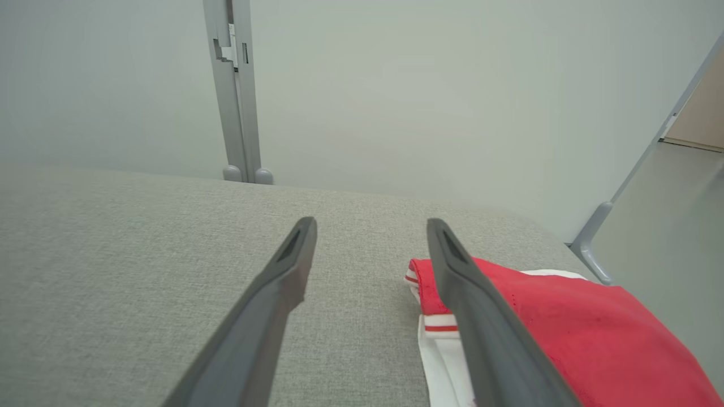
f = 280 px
<question>Quick one: depth of the grey upright post located at (230, 90)?
Options: 56.7 cm | 28.9 cm | 40.5 cm</question>
<answer>56.7 cm</answer>
<question>What depth would a depth sensor at the camera report for the spot at (581, 192)?
Options: 311.3 cm | 34.8 cm | 72.2 cm | 149.9 cm</question>
<answer>72.2 cm</answer>
<question>How far away from the viewer does the spot at (321, 96) sit?
Options: 30.1 cm | 58.0 cm</question>
<answer>58.0 cm</answer>
<question>So how far away from us is the garment located at (566, 333) in this picture?
Options: 16.1 cm | 9.6 cm</question>
<answer>16.1 cm</answer>
<question>I want to know how far the spot at (74, 380) is from the garment located at (566, 333).
Options: 29.6 cm | 16.3 cm</question>
<answer>29.6 cm</answer>
<question>How far apart are the grey upright post located at (230, 90) and the spot at (581, 192) in real space, point to point?
Options: 88.6 cm | 178.0 cm</question>
<answer>88.6 cm</answer>
<question>farther from camera: the spot at (74, 380) or the spot at (157, 286)?
Options: the spot at (157, 286) | the spot at (74, 380)</question>
<answer>the spot at (157, 286)</answer>
